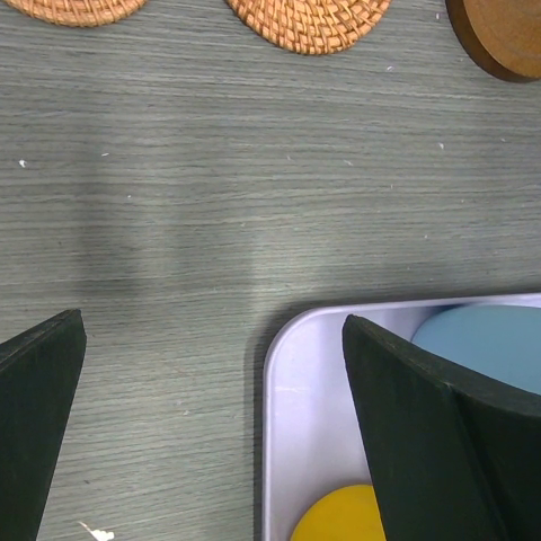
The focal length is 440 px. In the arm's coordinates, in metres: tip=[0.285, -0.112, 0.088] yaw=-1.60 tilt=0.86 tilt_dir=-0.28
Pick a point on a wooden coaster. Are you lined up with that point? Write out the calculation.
Wooden coaster: at (520, 40)
Where the gripper would land if lowered straight down: (173, 298)
Error right in the picture ~ 0.195 m
Error up in the picture ~ 0.145 m
Picture right, in the arm's axes = (cos(yaw), sin(yaw)) = (cos(-1.60), sin(-1.60)) = (-0.029, -1.000)
Picture up, in the arm's axes = (-sin(yaw), cos(yaw)) = (1.000, -0.029)
Move = error right * picture right + error up * picture up = 0.195 * (-0.029, -1.000) + 0.145 * (1.000, -0.029) = (0.139, -0.199) m
New position = tip + move = (0.285, -0.112) + (0.139, -0.199) = (0.424, -0.311) m
Length of the move = sqrt(0.139**2 + (-0.199)**2) = 0.243 m
Lined up (within 0.02 m)? 0.243 >= 0.02, so no
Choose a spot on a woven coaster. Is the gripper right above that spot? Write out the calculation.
Woven coaster: at (307, 27)
Where the gripper would land if lowered straight down: (173, 298)
Error right in the picture ~ 0.065 m
Error up in the picture ~ 0.135 m
Picture right, in the arm's axes = (cos(yaw), sin(yaw)) = (cos(-1.60), sin(-1.60)) = (-0.029, -1.000)
Picture up, in the arm's axes = (-sin(yaw), cos(yaw)) = (1.000, -0.029)
Move = error right * picture right + error up * picture up = 0.065 * (-0.029, -1.000) + 0.135 * (1.000, -0.029) = (0.133, -0.069) m
New position = tip + move = (0.285, -0.112) + (0.133, -0.069) = (0.418, -0.181) m
Length of the move = sqrt(0.133**2 + (-0.069)**2) = 0.150 m
Lined up (within 0.02 m)? 0.150 >= 0.02, so no
